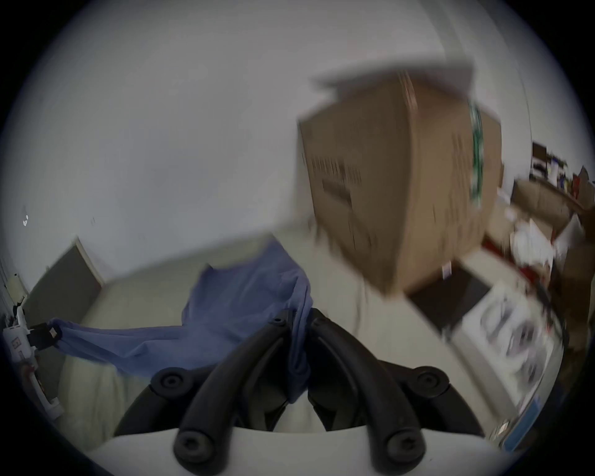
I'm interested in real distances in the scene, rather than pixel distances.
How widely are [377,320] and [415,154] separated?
335 mm

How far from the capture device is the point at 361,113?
27.3 cm

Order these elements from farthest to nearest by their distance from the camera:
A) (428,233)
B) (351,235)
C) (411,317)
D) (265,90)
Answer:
(265,90) → (351,235) → (411,317) → (428,233)

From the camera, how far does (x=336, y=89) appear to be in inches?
24.43

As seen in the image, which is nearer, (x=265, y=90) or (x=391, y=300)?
(x=391, y=300)

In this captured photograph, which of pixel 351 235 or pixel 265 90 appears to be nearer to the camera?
pixel 351 235

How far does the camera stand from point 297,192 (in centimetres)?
81.7

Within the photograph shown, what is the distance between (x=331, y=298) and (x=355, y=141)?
37.5 centimetres

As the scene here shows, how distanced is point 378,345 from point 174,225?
35.97 inches

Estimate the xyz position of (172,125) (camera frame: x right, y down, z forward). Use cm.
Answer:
(-53.3, -48.0, 52.2)

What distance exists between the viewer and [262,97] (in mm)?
581

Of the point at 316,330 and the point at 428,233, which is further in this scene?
the point at 428,233

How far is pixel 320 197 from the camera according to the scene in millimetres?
692

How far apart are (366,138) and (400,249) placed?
22.5cm

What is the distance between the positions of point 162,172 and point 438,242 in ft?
3.295

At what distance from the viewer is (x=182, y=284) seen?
1.835 ft

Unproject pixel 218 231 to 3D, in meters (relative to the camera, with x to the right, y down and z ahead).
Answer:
(-0.381, -0.034, 0.793)

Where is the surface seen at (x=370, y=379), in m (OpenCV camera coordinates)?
(0.025, 0.048, 0.044)

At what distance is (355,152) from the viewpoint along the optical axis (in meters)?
0.351

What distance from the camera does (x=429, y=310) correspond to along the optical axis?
31.4 centimetres

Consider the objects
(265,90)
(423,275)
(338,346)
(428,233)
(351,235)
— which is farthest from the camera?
(265,90)

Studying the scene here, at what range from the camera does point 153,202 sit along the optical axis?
637 mm

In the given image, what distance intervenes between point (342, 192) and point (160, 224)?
0.828m
